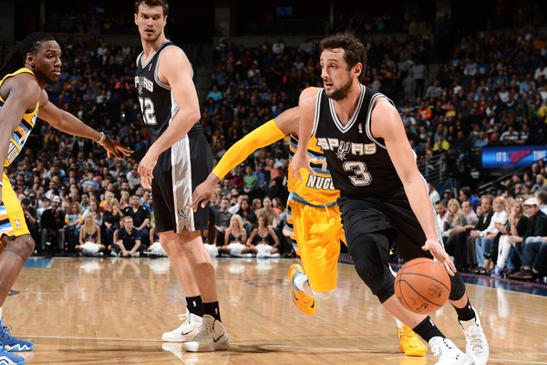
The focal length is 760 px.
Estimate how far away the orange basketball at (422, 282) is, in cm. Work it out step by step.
Edges: (394, 286), (451, 286)
Physical size: about 28.2 cm
Apparent size = 451 - 394 = 57 px
Distance = focal length * physical size / apparent size = 760 * 28.2 / 57 = 376.0 cm
